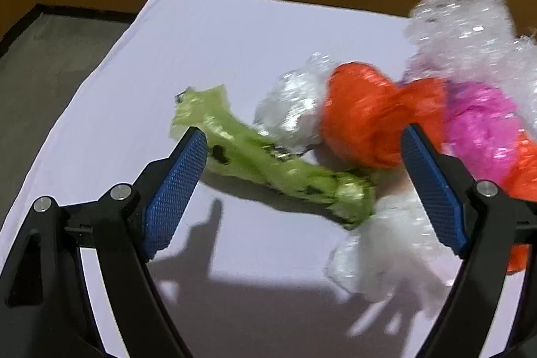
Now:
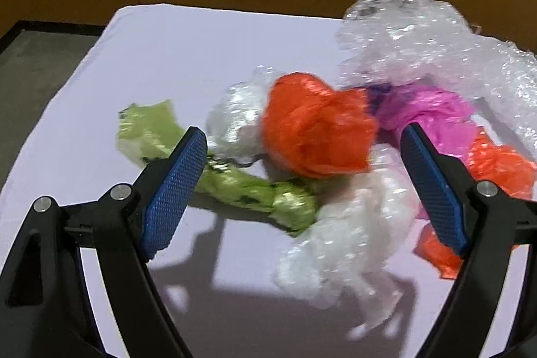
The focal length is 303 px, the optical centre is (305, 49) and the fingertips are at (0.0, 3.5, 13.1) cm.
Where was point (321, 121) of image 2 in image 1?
[401, 108]
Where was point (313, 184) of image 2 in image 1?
[374, 174]
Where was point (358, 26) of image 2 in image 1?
[430, 21]
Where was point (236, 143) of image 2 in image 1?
[294, 132]
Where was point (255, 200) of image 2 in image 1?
[319, 191]
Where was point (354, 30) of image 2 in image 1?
[426, 24]
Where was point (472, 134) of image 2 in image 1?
[515, 131]
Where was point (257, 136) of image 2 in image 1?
[315, 125]
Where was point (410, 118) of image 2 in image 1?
[459, 112]
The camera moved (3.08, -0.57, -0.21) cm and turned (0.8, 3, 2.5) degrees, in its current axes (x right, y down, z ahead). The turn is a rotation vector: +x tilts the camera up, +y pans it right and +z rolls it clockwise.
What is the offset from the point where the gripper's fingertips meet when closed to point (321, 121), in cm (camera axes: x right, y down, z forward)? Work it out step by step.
Match in image 1: (401, 108)
Lens distortion: small
Without the rotation = (401, 108) rotated by (-0.8, -3, -2.5) degrees = (387, 108)
Parallax in x = 387 - 321 = 66 px
Pixels from centre = 387 - 305 = 82 px
Depth = (focal length · move right - pixels from centre · move ahead) / parallax = (303 · 3.08 - 82 · (-0.21)) / 66 = (933.24 - (-17.22)) / 66 = 950.46 / 66 = 14.4 cm
Right of the camera = (x - centre x) · depth / focal length = (321 - 305) · 14.4 / 303 = 0.8 cm
Down from the camera = (y - centre y) · depth / focal length = (121 - 49) · 14.4 / 303 = 3.4 cm
From the fingertips = (right, down, depth) - fingertips = (0.8, 3.4, 14.4) - (0.0, 3.5, 13.1) = (0.8, -0.1, 1.3) cm
Between the fingers? maybe
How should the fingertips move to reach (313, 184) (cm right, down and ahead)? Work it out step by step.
Match in image 1: (374, 174)
Lens distortion: too large to triangulate
Depth by eye ≈ 17.2 cm
Right of the camera ≈ 0.5 cm
Down from the camera ≈ 8.3 cm
From the fingertips = (right, down, depth) - fingertips = (0.5, 8.3, 17.2) - (0.0, 3.5, 13.1) = (0.5, 4.8, 4.1) cm
Between the fingers? no
